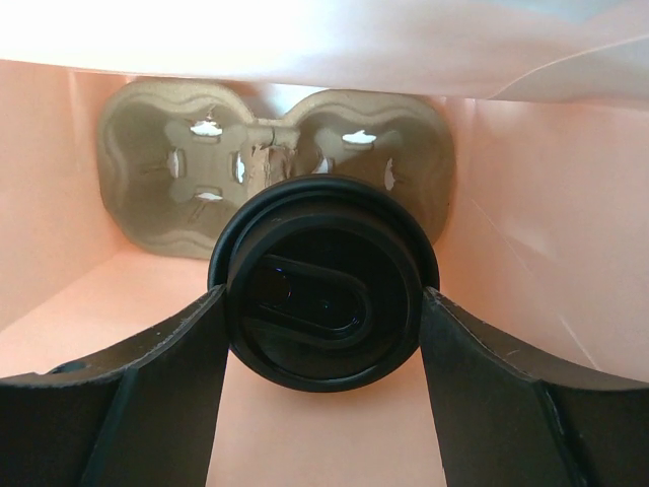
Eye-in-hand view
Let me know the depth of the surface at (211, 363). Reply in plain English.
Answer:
The camera is separated from the surface at (211, 363) by 111 millimetres.
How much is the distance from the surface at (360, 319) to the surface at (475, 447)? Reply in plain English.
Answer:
A straight line from the surface at (360, 319) to the surface at (475, 447) would be 69 millimetres long.
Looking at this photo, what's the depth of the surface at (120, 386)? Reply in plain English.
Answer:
The depth of the surface at (120, 386) is 63 millimetres.
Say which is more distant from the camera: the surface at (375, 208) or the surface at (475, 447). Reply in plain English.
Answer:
Measured from the camera, the farther of the surface at (375, 208) and the surface at (475, 447) is the surface at (375, 208).
